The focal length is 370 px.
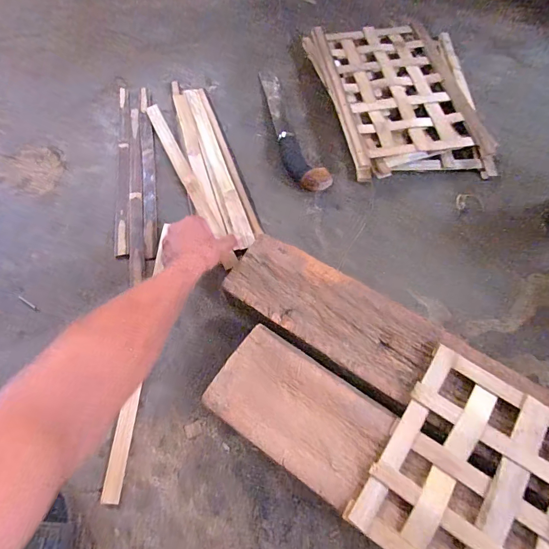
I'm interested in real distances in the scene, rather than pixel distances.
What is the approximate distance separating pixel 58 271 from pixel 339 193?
46.8cm

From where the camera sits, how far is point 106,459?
1.523 feet

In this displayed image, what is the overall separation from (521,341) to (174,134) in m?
0.65

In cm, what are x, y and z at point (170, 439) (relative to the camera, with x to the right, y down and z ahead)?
(-13.4, 21.2, 47.8)

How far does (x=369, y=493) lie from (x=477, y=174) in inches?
20.73

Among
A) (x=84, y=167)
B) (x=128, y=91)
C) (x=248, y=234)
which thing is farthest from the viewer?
(x=128, y=91)

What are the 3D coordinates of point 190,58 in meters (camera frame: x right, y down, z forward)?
(-0.177, -0.458, 0.786)

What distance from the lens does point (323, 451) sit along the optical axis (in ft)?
1.36

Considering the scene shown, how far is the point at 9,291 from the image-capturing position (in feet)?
1.84

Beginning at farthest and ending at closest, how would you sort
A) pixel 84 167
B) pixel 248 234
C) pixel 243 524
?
pixel 84 167 → pixel 248 234 → pixel 243 524

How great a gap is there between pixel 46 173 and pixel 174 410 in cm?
48.5

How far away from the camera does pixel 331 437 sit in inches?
16.61

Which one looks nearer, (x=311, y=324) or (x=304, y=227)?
(x=311, y=324)

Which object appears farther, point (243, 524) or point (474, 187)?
point (474, 187)

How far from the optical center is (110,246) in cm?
60.1

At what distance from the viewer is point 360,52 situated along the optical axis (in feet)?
2.42

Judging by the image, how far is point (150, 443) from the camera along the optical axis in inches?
18.68

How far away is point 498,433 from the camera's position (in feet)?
1.34

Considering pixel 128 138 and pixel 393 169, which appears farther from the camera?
pixel 128 138

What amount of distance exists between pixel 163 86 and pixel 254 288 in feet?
1.65

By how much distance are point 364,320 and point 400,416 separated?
0.12 meters

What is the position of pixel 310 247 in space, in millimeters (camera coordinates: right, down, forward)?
(54, -42, 569)

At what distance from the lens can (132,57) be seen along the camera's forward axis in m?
0.78
